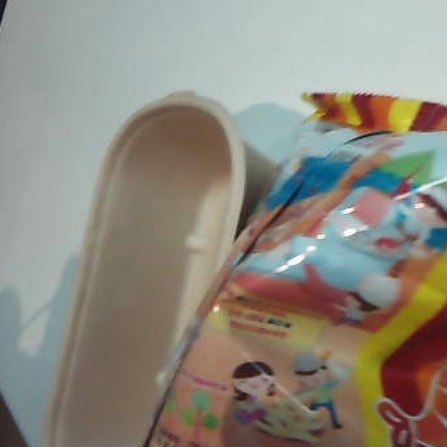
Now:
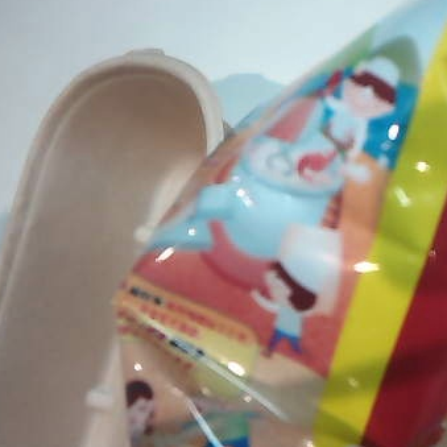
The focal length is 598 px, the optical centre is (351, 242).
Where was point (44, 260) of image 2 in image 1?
[115, 266]
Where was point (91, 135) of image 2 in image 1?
[145, 162]
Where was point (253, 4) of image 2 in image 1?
[265, 46]
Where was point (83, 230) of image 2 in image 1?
[144, 240]
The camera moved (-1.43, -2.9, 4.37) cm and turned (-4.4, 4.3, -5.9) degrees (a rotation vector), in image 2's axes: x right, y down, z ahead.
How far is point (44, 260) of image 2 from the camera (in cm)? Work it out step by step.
Match in image 1: (115, 266)
Lens distortion: small
With the camera's turn undone = (115, 266) rotated by (4.4, -4.3, 5.9) degrees = (62, 193)
Disparity in y = 193 − 260 = -67 px
Pixels from centre = 193 − 242 = -49 px
Depth = (focal length × move down − pixels from centre × move ahead) / disparity = (598 × (-2.9) − (-49) × 4.37) / (-67) = (-1734.2 − (-214.13)) / (-67) = -1520.07 / (-67) = 22.7 cm
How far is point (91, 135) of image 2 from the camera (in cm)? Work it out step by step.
Match in image 1: (145, 162)
Lens distortion: small
With the camera's turn undone = (145, 162) rotated by (4.4, -4.3, 5.9) degrees = (102, 87)
Disparity in y = 87 − 135 = -48 px
Pixels from centre = 87 − 242 = -155 px
Depth = (focal length × move down − pixels from centre × move ahead) / disparity = (598 × (-2.9) − (-155) × 4.37) / (-48) = (-1734.2 − (-677.35)) / (-48) = -1056.85 / (-48) = 22.0 cm
